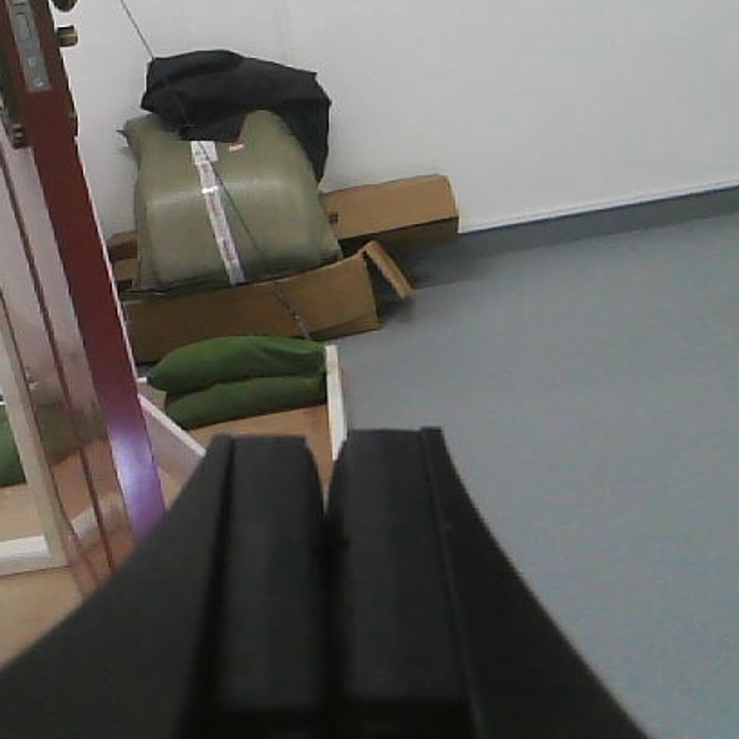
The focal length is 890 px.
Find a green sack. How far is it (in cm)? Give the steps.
Pixel: (232, 358)
Edge pixels: (150, 372), (321, 348)
Span in pixels = √((321 - 150)² + (372 - 348)²) = 173 px
Physical span ≈ 43.5 cm
Depth = focal length × physical span / span in pixels = 890 × 43.5 / 173 = 223.8 cm
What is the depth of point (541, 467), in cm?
185.7
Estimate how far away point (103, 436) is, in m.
0.95
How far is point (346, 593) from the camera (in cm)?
8.7
